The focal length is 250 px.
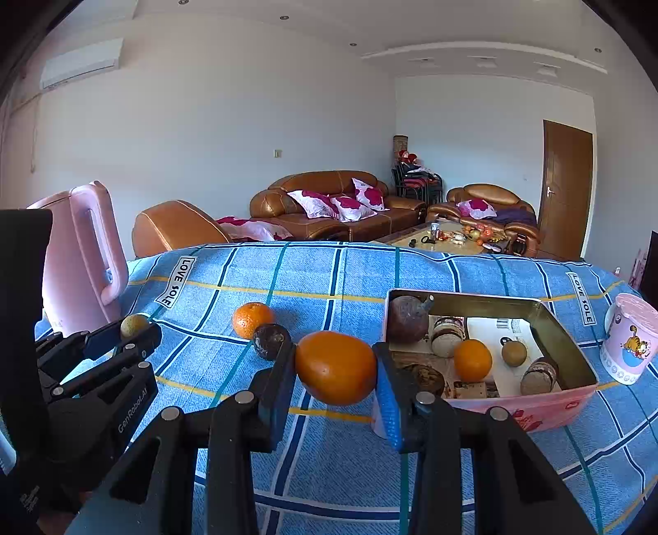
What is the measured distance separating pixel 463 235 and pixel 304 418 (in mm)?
1937

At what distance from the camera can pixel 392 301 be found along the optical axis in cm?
25.2

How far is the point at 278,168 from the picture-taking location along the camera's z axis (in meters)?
2.540

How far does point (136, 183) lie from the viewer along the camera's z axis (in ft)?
4.978

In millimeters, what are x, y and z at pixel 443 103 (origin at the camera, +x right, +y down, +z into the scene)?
(1895, -3032, 3170)

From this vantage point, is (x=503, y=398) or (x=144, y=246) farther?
(x=144, y=246)

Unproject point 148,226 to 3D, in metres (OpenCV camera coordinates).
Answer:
(-0.904, -0.281, 0.984)

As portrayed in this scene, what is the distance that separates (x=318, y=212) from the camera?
85.29 inches

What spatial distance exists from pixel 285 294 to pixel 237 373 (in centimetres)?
12.4

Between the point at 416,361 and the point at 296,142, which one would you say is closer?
the point at 416,361

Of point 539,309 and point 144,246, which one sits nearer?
point 539,309

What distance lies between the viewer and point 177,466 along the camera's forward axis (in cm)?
4.4

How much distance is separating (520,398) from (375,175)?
13.427ft

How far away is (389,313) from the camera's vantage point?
9.46 inches

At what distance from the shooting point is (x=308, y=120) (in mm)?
2596

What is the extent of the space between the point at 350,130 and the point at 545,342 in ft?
12.011

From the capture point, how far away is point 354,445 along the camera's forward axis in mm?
154

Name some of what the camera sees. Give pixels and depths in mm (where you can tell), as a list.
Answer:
- blue checked tablecloth (329, 271): 325 mm
- orange (335, 367): 96 mm
- pink tin (542, 407)
